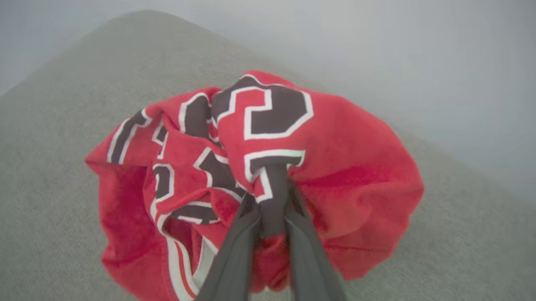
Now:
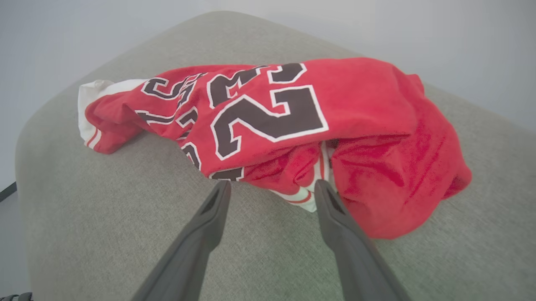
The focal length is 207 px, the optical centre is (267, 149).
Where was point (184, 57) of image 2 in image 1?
[104, 81]
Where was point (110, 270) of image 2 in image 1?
out of view
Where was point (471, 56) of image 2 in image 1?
[389, 67]
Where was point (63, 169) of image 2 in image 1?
out of view
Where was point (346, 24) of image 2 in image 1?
[279, 30]
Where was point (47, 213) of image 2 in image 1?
out of view
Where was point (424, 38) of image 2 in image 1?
[349, 48]
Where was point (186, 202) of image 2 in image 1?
hidden
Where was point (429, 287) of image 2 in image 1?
out of view
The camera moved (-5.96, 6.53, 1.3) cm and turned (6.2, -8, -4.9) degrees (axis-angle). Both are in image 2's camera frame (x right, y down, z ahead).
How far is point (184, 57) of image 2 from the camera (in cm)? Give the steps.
In image 1: (104, 81)
Lens distortion: small
With the camera's turn undone = (104, 81) rotated by (-6.2, 8, 4.9) degrees = (155, 99)
Shift in y = 99 − 57 = 42 px
Pixels from centre = 99 − 149 = -50 px
Depth = (focal length × move down − pixels from centre × move ahead) ÷ shift = (207 × 6.53 − (-50) × 1.3) ÷ 42 = (1351.71 − (-65)) ÷ 42 = 1416.71 ÷ 42 = 33.7 cm
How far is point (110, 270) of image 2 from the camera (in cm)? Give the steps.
In image 1: out of view, so can't triangulate
Depth by eye ≈ 17.7 cm
